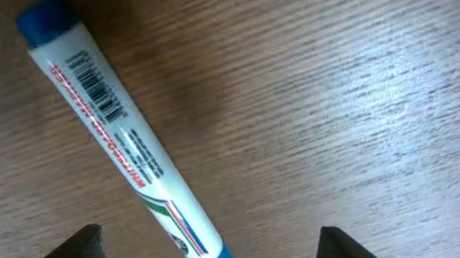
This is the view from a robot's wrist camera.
In the wrist cam view, is the marker up or down from where the gripper points, and by how much? No need to be exact.

up 4 centimeters

I'm aiming for the marker: left or right from here?

left

From the tips of the fingers, how far forward along the approach axis is the marker? No need to be exact.

2 centimeters

